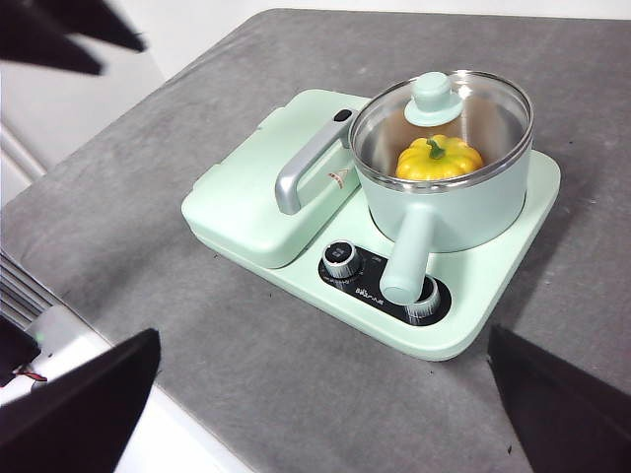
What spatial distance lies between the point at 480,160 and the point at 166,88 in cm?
74.5

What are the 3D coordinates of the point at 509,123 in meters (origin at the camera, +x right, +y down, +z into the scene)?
(0.164, -0.098, 0.394)

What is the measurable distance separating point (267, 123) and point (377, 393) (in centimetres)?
36.0

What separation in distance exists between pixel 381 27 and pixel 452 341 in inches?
27.55

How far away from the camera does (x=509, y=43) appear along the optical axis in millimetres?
702

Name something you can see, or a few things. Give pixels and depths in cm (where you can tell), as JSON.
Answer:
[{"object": "pumpkin", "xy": [440, 158], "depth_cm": 41.7}, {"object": "glass lid", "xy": [442, 116]}, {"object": "desk", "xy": [297, 384], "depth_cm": 42.4}]

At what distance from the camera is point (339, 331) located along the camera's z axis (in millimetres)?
450

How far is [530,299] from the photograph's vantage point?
1.373 feet

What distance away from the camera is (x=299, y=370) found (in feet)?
1.42

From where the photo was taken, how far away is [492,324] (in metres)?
0.41

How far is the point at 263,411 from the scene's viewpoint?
416mm

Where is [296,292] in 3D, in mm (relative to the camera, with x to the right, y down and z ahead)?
(-27, 57, 441)

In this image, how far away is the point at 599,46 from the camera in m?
0.63

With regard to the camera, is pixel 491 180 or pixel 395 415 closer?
pixel 491 180

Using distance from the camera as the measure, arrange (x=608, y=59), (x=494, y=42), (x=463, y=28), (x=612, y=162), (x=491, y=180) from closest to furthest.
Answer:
(x=491, y=180) < (x=612, y=162) < (x=608, y=59) < (x=494, y=42) < (x=463, y=28)

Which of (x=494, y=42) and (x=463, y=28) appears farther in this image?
(x=463, y=28)

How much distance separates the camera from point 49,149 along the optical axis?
1405 mm

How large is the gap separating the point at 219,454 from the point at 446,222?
0.944 ft
